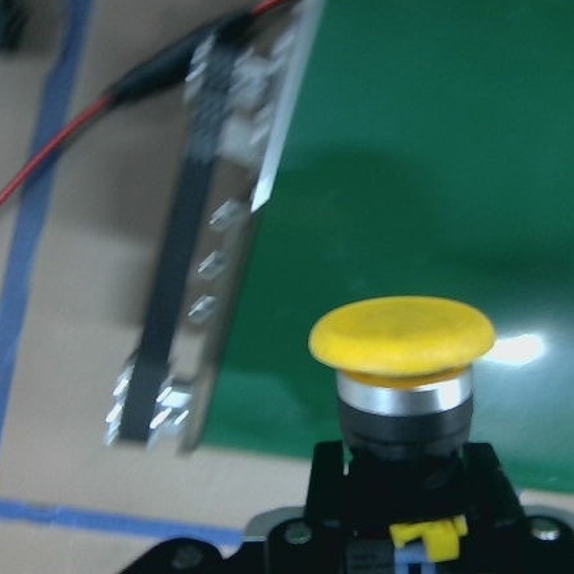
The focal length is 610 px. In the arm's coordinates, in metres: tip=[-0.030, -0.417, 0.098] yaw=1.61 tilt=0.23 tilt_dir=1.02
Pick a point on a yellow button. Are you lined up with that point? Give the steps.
Yellow button: at (402, 340)
Spot straight below the gripper: (372, 414)
Offset right in the image ≈ -0.006 m (as if seen from straight overhead; perspective puts the point's pixel right of the landing spot)
Offset up in the image ≈ 0.047 m
Image right, in the arm's axes = (cos(yaw), sin(yaw)) = (cos(1.61), sin(1.61)) = (-0.039, 0.999)
Image up, in the arm's axes = (-sin(yaw), cos(yaw)) = (-0.999, -0.039)
Move = offset right * image right + offset up * image up = -0.006 * (-0.039, 0.999) + 0.047 * (-0.999, -0.039) = (-0.047, -0.008) m
New position = tip + move = (-0.030, -0.417) + (-0.047, -0.008) = (-0.077, -0.425) m
Length of the move = sqrt((-0.047)^2 + (-0.008)^2) = 0.048 m
Lined up (within 0.02 m)? 0.048 >= 0.02, so no
